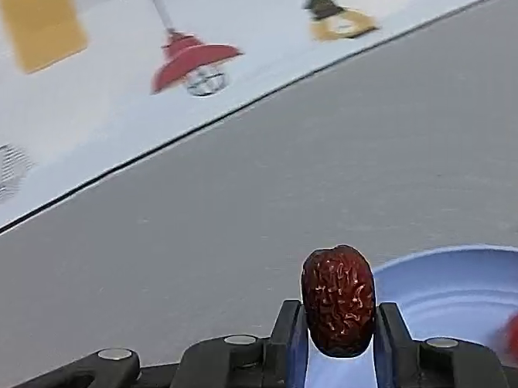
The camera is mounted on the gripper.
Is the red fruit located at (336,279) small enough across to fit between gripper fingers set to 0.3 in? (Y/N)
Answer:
N
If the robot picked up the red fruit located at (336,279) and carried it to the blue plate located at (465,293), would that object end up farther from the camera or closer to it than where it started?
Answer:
farther
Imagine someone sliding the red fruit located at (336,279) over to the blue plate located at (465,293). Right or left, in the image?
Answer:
right
